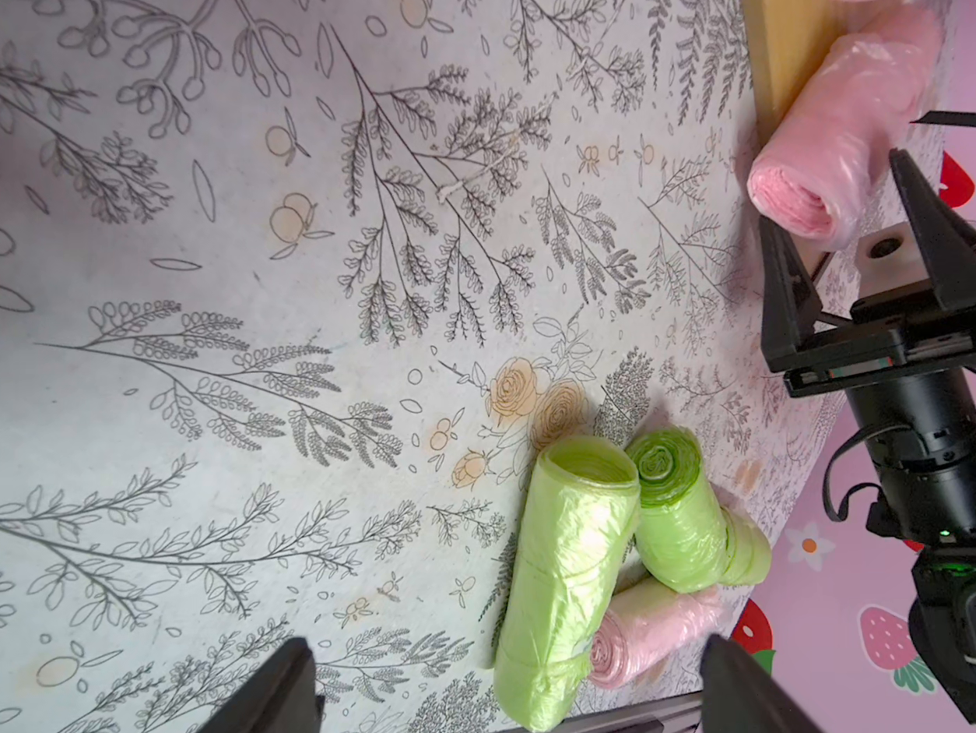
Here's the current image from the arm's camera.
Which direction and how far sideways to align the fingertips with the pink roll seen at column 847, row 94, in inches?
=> Something like 6.8 in right.
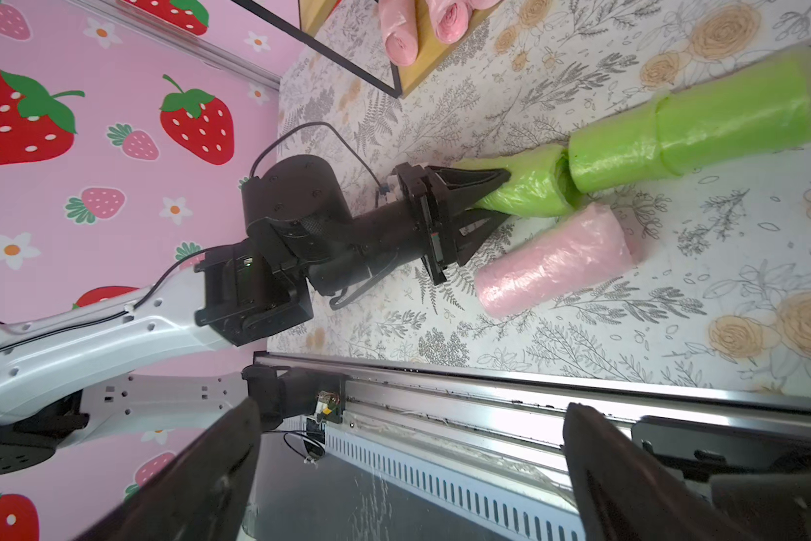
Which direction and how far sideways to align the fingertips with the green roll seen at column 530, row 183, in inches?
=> Something like 4.2 in right.
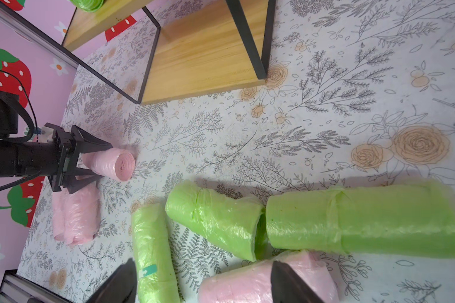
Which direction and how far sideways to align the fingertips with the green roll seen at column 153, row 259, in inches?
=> Something like 2.6 in left.
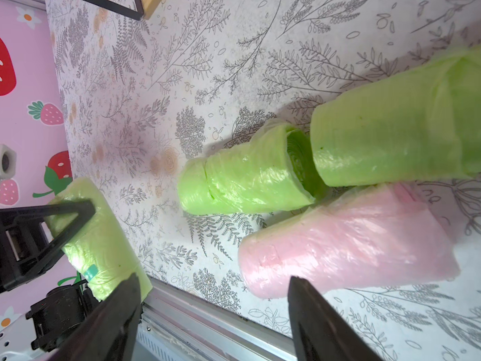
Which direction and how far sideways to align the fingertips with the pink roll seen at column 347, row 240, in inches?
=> Something like 3.2 in right.
